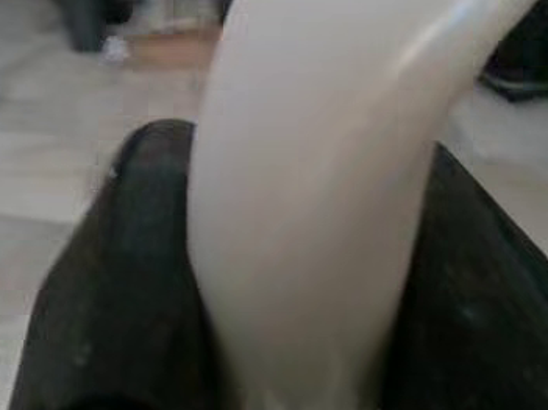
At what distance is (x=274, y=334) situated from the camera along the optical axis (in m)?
0.062

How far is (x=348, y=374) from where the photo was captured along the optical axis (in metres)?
0.067

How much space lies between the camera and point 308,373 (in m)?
0.065

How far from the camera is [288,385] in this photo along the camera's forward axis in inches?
2.56

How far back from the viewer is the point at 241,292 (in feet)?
0.207

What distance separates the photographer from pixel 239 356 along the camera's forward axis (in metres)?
0.064
